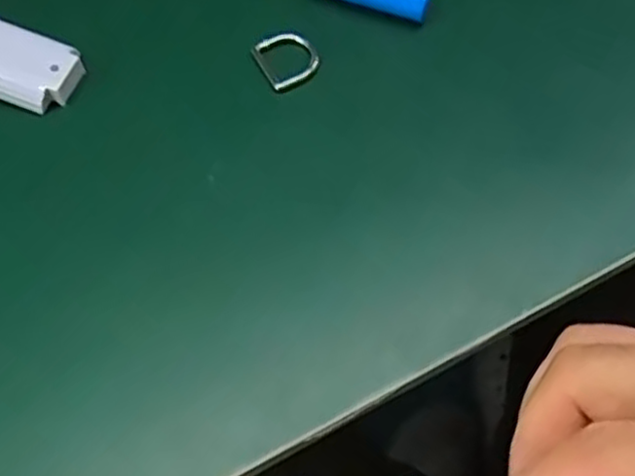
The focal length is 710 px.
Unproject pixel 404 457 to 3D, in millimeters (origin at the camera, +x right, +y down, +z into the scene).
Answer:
(98, 248, 806)

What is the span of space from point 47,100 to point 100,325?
0.30m

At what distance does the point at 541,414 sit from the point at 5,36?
315mm

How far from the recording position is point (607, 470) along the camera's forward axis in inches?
7.99

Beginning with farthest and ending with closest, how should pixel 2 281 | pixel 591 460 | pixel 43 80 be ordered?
pixel 2 281, pixel 43 80, pixel 591 460

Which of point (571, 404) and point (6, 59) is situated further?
point (6, 59)

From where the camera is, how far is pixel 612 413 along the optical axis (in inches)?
8.74

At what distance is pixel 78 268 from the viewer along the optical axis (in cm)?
59.5

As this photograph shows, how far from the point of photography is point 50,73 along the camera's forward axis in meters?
0.36

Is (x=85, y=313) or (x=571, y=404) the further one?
(x=85, y=313)

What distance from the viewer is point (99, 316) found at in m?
0.62

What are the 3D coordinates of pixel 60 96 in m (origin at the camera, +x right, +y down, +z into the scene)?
(-0.131, -0.072, 0.364)

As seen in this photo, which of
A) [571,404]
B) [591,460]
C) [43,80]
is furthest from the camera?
[43,80]

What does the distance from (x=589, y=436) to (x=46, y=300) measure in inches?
19.35

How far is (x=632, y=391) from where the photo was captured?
219 millimetres

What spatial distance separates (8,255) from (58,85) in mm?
257

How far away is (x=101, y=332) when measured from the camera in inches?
24.44

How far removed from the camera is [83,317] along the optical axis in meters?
0.61

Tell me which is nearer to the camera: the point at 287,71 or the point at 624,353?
the point at 624,353

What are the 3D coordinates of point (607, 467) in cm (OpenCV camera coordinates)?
(8.2, 6.5, 20.3)

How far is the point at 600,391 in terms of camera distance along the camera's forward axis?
8.77 inches
